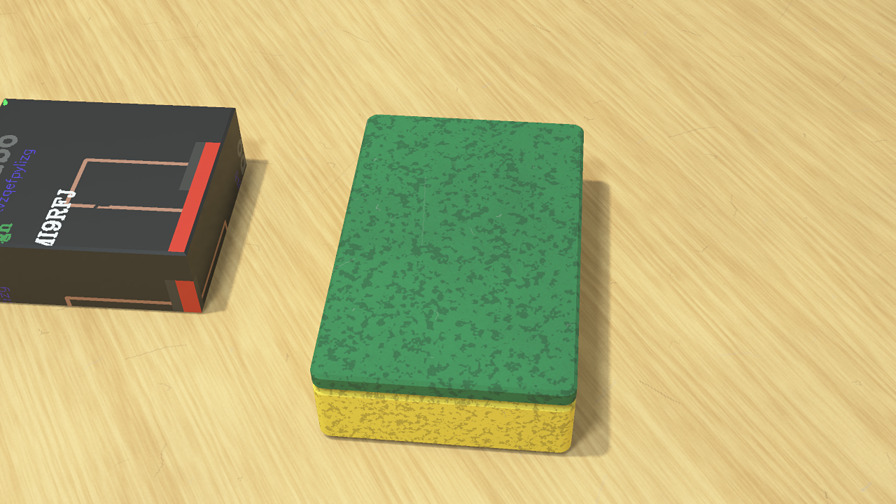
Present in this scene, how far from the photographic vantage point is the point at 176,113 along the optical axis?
1.224 feet

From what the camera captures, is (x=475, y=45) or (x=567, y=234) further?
(x=475, y=45)

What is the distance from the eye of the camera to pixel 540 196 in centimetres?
34.0

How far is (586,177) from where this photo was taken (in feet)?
1.273

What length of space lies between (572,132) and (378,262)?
0.268 feet

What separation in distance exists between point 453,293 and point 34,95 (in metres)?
0.204

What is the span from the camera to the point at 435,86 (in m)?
0.424

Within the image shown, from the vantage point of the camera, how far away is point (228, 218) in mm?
373

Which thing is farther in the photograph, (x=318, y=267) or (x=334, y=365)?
(x=318, y=267)

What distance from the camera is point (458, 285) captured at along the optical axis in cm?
31.6

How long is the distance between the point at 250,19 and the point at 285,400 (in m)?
0.191

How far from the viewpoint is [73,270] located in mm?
338

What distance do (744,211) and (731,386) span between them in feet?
0.242

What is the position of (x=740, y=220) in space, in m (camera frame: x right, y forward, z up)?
(0.097, 0.372, 0.010)

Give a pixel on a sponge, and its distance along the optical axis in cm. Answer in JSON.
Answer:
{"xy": [456, 286], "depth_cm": 31.6}

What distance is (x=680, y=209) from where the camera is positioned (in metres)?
0.376

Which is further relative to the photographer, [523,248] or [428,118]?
[428,118]

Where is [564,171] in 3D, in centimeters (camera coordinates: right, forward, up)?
(3.6, 34.7, 2.5)
